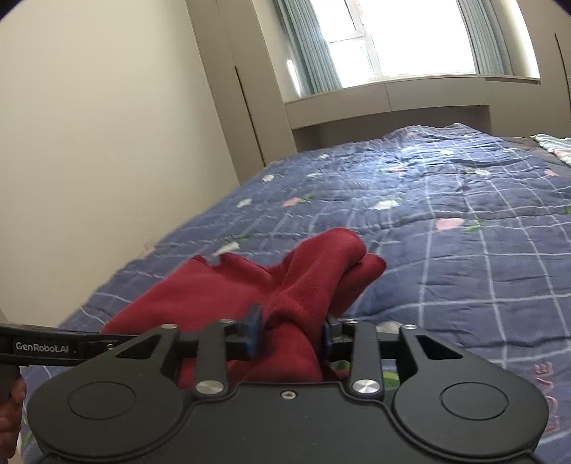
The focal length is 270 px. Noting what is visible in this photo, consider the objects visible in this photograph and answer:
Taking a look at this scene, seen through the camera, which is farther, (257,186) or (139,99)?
(139,99)

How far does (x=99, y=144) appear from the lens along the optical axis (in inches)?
39.97

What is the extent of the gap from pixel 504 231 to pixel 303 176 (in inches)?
23.82

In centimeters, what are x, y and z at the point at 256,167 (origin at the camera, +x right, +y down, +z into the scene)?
(-24.4, -58.4, 192.7)

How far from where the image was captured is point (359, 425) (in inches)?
1.74

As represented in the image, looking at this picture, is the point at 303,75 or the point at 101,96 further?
the point at 303,75

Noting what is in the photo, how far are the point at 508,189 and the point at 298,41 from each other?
2067 millimetres

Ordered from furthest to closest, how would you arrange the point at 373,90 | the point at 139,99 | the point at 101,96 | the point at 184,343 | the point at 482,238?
the point at 373,90 > the point at 139,99 > the point at 101,96 > the point at 482,238 > the point at 184,343

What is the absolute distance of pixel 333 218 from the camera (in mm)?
447

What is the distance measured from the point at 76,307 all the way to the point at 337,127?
76.11 inches

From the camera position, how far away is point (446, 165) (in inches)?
20.00

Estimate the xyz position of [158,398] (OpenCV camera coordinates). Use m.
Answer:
(-0.030, 0.035, 0.048)

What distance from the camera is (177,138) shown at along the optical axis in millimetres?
1484

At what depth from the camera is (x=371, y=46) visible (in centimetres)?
165.2

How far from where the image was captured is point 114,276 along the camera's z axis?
47.4 cm

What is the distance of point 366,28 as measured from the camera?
158.3 centimetres

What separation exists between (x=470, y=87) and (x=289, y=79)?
1287mm

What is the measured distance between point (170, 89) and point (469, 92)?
1.876m

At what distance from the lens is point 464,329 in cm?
16.4

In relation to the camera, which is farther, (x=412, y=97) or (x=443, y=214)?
(x=412, y=97)

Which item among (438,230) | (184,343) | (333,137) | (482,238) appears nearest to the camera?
(184,343)

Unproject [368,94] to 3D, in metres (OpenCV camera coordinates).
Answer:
(0.490, -0.930, 1.404)

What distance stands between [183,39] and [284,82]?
86.4cm
